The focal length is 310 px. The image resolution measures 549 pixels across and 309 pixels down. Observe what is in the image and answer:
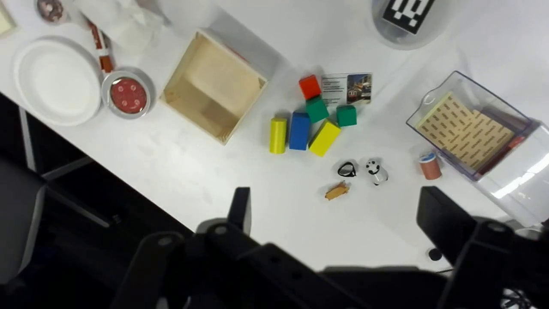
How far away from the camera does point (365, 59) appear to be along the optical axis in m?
0.52

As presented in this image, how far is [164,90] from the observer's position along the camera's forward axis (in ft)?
1.63

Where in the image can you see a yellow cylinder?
(278, 136)

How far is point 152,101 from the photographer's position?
0.57 meters

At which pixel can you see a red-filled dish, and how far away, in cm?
[128, 95], 55.9 cm

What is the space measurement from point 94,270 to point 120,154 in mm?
1335

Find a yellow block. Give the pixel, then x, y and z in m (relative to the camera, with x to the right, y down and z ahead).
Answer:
(324, 138), at (0.084, -0.031, 0.541)

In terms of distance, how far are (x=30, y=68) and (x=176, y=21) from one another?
0.908ft

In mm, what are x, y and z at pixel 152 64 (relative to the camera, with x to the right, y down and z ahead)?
(-213, -158, 542)

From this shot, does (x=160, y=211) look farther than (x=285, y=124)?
Yes

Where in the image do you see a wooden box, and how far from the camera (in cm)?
(195, 118), 52.4 cm

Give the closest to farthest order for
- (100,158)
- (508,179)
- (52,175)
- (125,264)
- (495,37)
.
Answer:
(508,179), (495,37), (100,158), (52,175), (125,264)

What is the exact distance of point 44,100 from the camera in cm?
57.0

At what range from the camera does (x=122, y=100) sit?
56.2 centimetres

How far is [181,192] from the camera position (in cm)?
62.7

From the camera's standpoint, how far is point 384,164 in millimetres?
585

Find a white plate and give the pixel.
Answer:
(58, 83)

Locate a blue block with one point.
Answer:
(300, 131)

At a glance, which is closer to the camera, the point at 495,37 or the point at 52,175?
the point at 495,37

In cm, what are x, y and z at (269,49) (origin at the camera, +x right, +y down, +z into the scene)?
(-1.1, -17.8, 52.2)

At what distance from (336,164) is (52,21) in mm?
516

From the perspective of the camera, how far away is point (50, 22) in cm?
48.1

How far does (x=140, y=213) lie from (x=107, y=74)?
1093 millimetres
